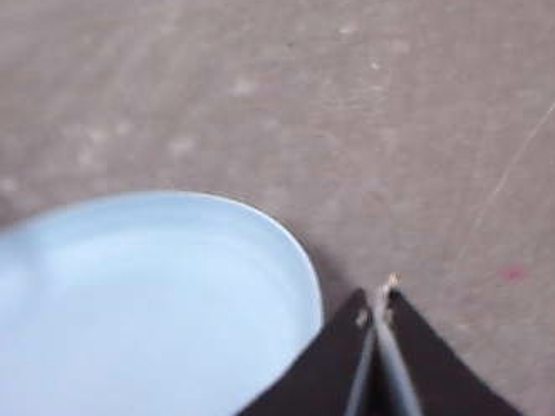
Operator: How far left or right should I steer the arm to line up with the plate located at [111, 332] in centimeters?
Robot: left: 10.8
Operator: In gripper-forward terms, how far away is the plate located at [111, 332] from the tips in centimeters? Number only.
Robot: 15.0
Operator: Teleop question: on the wrist feed, do I drive up or down to aim at the plate located at [111, 332]?
Robot: down
